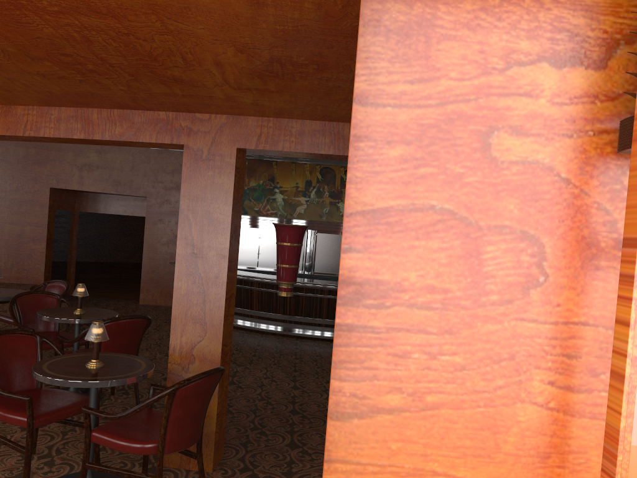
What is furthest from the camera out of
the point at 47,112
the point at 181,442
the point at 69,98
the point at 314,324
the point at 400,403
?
the point at 314,324

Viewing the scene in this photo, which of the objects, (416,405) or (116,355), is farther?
(116,355)

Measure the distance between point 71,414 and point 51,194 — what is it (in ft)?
31.8

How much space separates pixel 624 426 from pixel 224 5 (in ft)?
5.08

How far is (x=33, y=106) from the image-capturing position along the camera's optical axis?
365 centimetres

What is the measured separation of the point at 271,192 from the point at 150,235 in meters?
2.94

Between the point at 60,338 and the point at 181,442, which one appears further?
the point at 60,338

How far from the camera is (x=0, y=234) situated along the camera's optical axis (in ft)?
37.4

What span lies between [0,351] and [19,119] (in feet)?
4.99

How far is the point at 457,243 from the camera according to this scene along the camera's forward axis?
36.7 inches

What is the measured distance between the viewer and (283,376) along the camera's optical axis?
19.3 feet

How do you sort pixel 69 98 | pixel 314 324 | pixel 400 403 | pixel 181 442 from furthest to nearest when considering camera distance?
pixel 314 324, pixel 69 98, pixel 181 442, pixel 400 403

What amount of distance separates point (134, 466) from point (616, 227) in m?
3.37

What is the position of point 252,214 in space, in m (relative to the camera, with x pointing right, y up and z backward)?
(-1.54, 0.75, -12.91)

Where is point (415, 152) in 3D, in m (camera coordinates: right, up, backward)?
(0.16, 0.16, -0.93)

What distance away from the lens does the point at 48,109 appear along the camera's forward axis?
3629 mm

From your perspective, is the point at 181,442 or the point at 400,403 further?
the point at 181,442

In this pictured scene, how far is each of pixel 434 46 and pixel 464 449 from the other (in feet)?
2.24

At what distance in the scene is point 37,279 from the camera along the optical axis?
1160 centimetres

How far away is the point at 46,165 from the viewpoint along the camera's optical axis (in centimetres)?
1155

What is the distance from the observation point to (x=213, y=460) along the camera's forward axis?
137 inches

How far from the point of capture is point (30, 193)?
37.7 ft

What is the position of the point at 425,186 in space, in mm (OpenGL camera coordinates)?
(181, 102, -931)
